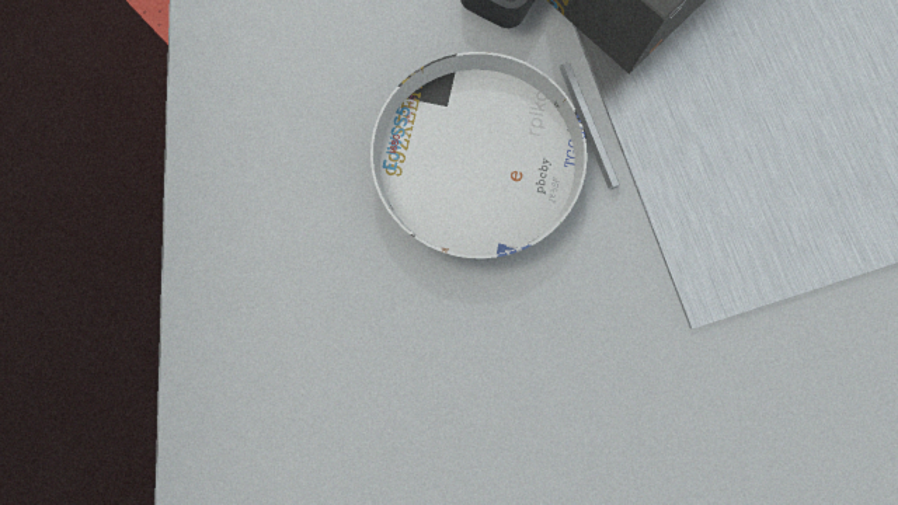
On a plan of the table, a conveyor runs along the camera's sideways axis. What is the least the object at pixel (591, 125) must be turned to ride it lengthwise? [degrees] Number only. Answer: 71
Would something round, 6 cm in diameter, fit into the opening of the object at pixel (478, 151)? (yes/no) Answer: yes
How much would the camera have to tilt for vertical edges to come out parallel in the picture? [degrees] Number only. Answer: 80
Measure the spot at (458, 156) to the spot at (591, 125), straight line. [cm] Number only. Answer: 7
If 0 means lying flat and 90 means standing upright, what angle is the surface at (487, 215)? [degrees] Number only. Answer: 0
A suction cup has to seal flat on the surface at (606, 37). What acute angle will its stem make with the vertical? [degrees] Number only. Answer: 90
